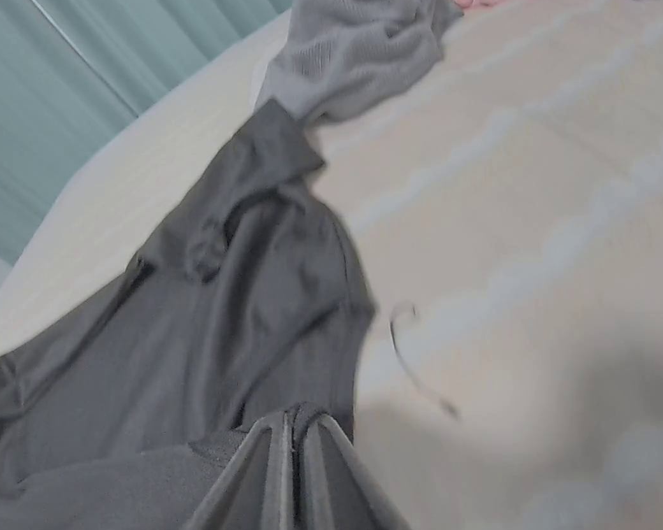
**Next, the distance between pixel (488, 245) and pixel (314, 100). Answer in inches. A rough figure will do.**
7 in.

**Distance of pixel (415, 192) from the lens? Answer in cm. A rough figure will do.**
17 cm.

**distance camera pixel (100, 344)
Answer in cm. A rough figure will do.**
23 cm.

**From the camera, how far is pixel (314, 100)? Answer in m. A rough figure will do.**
0.23 m.

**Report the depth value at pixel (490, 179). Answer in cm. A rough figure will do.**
16 cm.

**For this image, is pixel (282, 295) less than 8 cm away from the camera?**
No.

